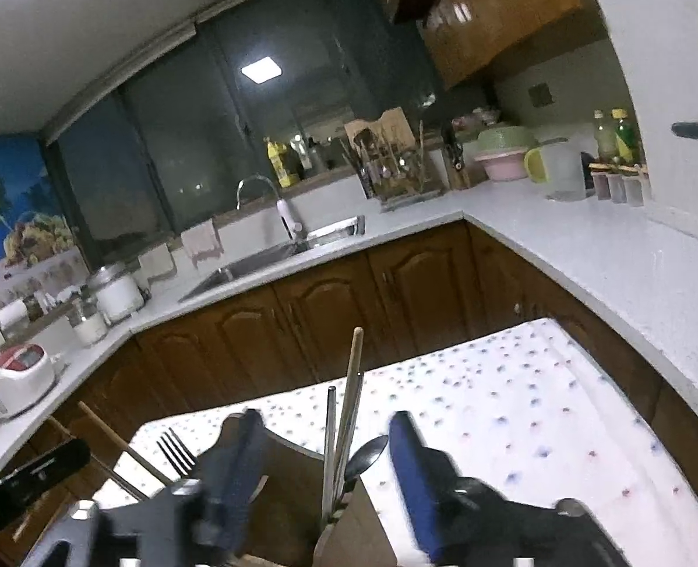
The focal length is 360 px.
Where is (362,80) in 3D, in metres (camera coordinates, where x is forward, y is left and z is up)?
(1.642, -0.088, 1.051)

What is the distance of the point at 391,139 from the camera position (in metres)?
1.432

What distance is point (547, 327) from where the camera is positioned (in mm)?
469

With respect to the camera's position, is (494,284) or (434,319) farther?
(434,319)

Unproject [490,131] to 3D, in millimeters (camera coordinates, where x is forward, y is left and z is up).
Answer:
(1384, -622, 672)

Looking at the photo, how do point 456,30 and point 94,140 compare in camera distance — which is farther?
point 94,140

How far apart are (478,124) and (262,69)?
1.142 meters

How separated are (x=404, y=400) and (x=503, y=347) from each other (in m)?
0.165

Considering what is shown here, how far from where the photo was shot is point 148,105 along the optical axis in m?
1.714

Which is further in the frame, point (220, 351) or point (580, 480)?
point (220, 351)

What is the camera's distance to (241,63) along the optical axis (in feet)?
5.404

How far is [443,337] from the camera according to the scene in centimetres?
129.2

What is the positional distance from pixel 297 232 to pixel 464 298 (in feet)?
2.642

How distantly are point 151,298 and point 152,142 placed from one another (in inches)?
36.82

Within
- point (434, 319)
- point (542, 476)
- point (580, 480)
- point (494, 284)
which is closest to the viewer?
point (580, 480)

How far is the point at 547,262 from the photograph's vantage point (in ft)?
1.835

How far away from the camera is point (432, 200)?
1.476 m

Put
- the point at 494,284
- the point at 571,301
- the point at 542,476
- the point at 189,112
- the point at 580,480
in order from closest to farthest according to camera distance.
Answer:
the point at 580,480, the point at 542,476, the point at 571,301, the point at 494,284, the point at 189,112

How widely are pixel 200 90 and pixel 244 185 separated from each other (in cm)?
65.5

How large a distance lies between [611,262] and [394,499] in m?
0.490

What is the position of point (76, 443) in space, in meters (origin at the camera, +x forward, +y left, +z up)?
(0.138, 0.147, -0.082)

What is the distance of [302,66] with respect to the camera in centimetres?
164.4

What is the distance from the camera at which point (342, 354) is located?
1334 mm
